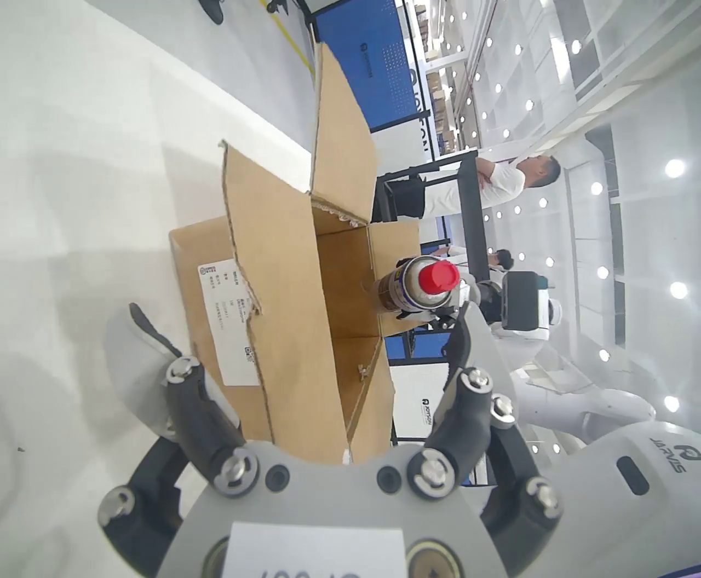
- spatial distance the red cap at (438,276) to the point at (563,291): 676.5 cm
- the point at (128,259) range from camera: 22.2 cm
- far object the point at (363,185) vs the point at (74,545): The point at (363,185)
- camera depth of the red cap at (438,276): 27.2 cm
